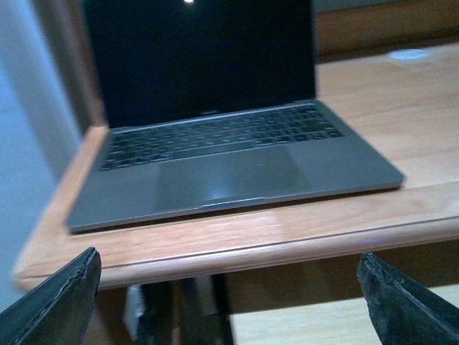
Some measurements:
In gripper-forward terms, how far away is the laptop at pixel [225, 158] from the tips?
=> Roughly 24.2 centimeters.
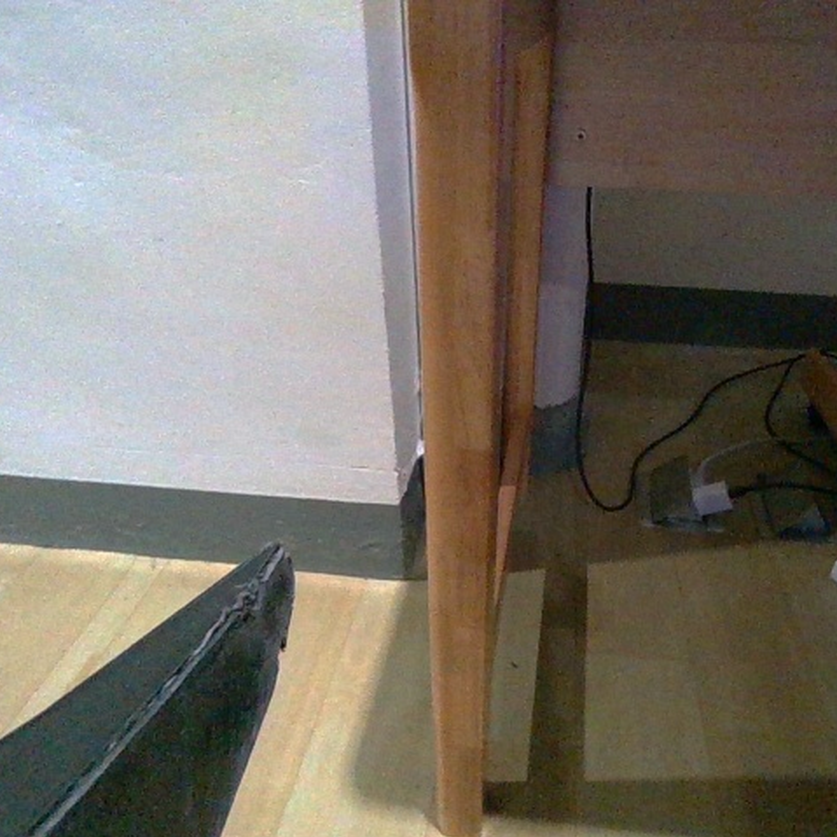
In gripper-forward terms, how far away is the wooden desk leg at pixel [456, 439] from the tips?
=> Roughly 22.8 centimeters.
